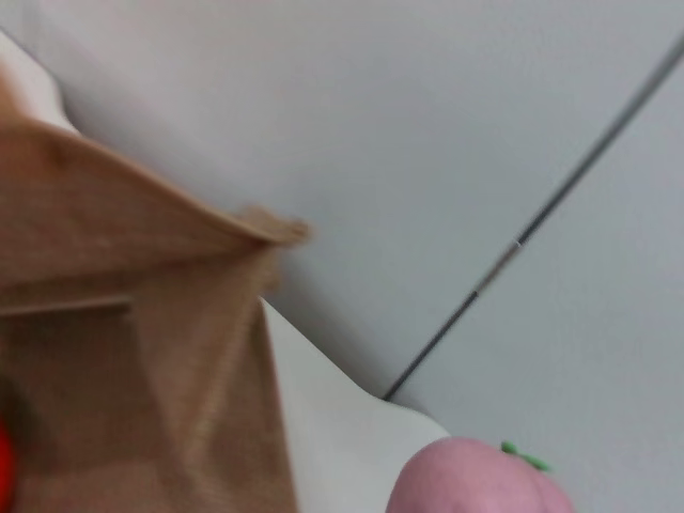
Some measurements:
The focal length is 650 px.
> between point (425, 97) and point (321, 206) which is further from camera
point (321, 206)
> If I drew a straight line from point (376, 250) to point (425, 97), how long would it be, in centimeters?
11.0 centimetres
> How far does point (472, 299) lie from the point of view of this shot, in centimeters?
38.6 centimetres
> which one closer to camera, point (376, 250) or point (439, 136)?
point (439, 136)
